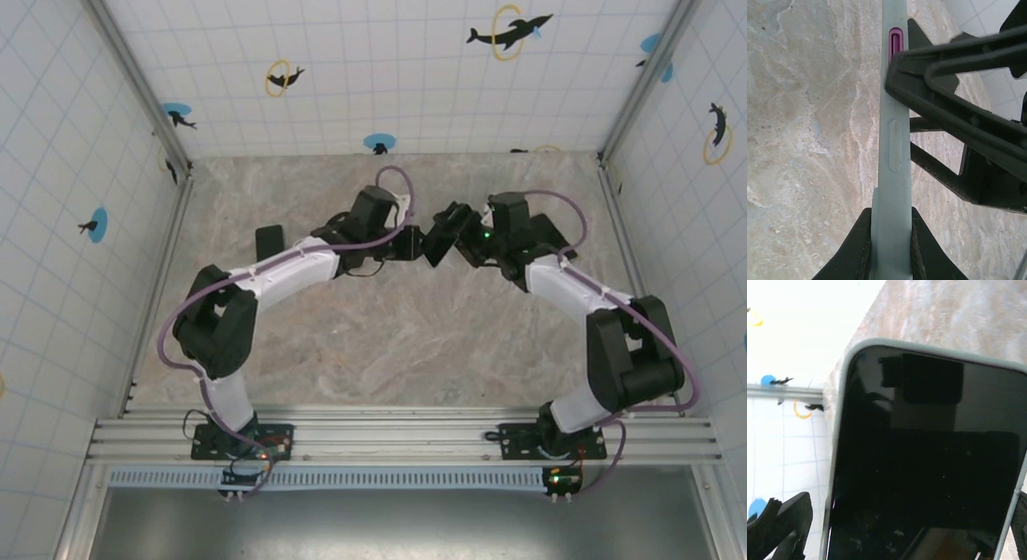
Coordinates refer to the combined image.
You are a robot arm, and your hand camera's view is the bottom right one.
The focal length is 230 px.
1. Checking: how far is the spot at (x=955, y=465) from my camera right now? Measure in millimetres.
Approximately 83 millimetres.
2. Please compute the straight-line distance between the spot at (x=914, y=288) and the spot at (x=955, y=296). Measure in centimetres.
About 10.1 centimetres, straight-line.
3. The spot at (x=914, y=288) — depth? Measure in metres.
It's roughly 0.344 metres from the lens.
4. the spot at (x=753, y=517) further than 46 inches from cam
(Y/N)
N.
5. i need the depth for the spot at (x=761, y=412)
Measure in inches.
30.2 inches or so.
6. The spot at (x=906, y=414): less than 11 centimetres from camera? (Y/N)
Y.
